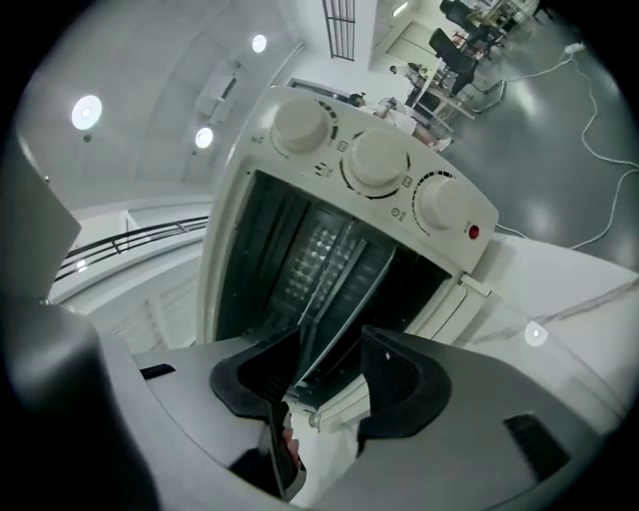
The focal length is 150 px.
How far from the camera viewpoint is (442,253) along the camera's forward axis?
0.353 feet

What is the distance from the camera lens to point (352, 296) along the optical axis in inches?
14.43

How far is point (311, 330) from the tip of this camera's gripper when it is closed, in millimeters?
326

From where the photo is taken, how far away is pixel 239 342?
2.82 inches

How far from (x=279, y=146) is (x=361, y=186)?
0.07m

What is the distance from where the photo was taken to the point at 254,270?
212 millimetres

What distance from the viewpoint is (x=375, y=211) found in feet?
0.34

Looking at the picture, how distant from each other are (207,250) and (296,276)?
280mm

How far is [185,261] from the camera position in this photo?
1.53 m

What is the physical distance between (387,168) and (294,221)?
0.797ft

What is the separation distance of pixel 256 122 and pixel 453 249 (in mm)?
195

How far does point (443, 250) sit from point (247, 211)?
0.18 m

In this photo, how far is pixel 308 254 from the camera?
37.8 cm

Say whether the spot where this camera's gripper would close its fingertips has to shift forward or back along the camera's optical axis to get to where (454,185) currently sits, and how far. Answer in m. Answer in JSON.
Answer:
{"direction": "back", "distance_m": 0.027}

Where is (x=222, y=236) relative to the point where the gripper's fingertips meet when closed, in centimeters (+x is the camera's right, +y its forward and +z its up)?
(-9.1, 1.9, 7.2)

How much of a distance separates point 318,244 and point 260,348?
310 mm

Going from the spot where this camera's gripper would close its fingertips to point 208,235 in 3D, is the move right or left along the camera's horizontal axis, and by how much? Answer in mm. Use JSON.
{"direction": "left", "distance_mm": 105}

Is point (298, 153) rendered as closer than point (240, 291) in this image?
Yes

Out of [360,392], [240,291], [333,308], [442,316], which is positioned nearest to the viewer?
[442,316]

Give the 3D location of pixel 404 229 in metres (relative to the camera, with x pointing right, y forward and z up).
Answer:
(0.060, 0.106, 0.020)

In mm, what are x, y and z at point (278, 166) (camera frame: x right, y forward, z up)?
(-37, 104, 70)

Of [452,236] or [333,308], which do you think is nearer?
[452,236]

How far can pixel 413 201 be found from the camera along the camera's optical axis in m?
0.10

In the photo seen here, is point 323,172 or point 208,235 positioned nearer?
point 323,172

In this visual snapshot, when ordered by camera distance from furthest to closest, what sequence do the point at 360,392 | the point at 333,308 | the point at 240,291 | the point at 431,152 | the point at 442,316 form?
the point at 333,308, the point at 240,291, the point at 360,392, the point at 442,316, the point at 431,152

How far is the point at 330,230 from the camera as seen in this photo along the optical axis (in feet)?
1.18

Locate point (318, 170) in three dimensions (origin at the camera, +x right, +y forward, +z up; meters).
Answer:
(-0.006, 0.101, 0.062)
